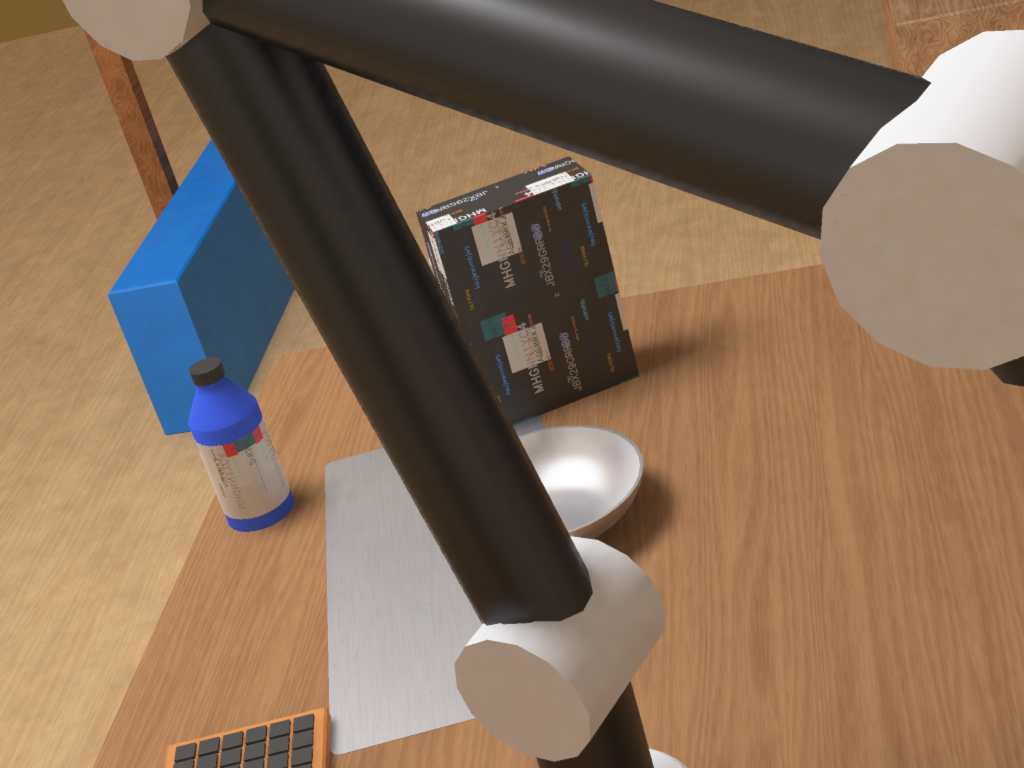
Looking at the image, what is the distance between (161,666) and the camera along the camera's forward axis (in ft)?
4.565

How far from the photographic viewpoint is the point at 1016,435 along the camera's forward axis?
54.26 inches

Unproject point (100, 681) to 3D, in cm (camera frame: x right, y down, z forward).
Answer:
(-62.5, 45.2, 247.0)

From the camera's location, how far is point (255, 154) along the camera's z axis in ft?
2.803

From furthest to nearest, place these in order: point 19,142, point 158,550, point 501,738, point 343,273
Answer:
point 19,142 > point 158,550 > point 501,738 > point 343,273

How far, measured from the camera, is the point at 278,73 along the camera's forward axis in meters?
0.842

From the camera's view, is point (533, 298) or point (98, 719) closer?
point (533, 298)

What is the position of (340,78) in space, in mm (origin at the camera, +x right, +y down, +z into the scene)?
(-502, -894, 4757)

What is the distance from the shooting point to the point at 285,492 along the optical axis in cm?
155.0

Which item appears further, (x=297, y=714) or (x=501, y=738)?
(x=297, y=714)

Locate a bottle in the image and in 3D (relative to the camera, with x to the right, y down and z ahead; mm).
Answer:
(237, 450), at (-253, 61, 1499)

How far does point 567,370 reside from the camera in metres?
1.585

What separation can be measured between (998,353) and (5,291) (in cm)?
364.4

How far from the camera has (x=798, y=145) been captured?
0.623 meters

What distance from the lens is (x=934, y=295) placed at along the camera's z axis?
1.953ft

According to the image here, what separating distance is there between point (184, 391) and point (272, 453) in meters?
1.561

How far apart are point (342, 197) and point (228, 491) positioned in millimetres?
708

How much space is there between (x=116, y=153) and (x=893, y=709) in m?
3.897
